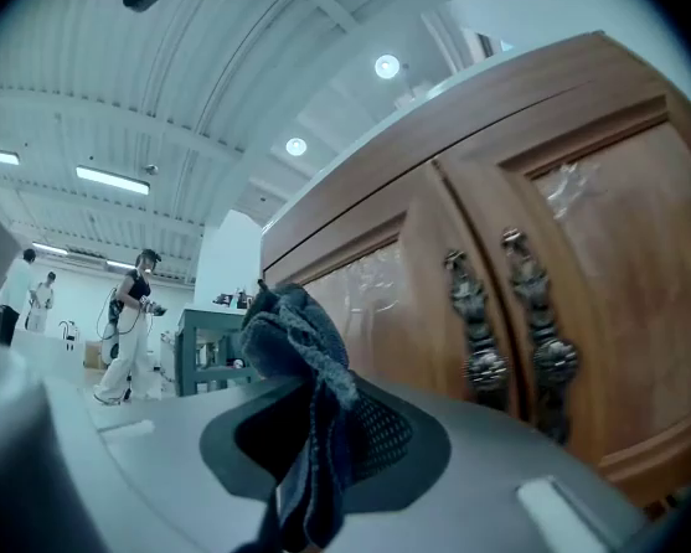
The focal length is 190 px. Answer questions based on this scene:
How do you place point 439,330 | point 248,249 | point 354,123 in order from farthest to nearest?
point 354,123
point 248,249
point 439,330

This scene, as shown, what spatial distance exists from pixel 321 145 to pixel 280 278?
6.33 metres

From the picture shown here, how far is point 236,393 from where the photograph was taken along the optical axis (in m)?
0.07

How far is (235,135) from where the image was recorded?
1745mm

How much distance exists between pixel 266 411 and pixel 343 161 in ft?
0.80

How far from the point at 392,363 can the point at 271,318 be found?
9.8cm

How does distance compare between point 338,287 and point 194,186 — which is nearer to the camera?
point 338,287

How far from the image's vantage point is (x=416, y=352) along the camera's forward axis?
12.4 cm

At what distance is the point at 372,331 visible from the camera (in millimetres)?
152

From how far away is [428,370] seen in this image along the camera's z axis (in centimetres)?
11.6

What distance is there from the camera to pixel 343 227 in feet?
0.62

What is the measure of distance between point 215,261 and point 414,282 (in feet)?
12.57

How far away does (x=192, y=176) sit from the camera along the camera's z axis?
81.95 inches

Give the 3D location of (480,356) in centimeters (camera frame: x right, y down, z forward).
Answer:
(7.6, 4.4, 8.8)

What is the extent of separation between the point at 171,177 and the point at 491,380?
3589 millimetres

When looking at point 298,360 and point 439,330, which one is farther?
point 439,330

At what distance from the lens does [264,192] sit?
6144 mm

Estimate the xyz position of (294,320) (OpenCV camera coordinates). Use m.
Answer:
(-0.026, 0.023, 0.093)

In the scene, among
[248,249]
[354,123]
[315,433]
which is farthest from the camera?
[354,123]

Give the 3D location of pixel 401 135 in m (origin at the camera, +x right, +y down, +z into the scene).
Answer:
(0.056, -0.137, 0.156)

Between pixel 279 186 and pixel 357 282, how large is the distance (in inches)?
288.71

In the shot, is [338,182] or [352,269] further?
[338,182]

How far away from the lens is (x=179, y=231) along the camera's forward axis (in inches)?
109.12
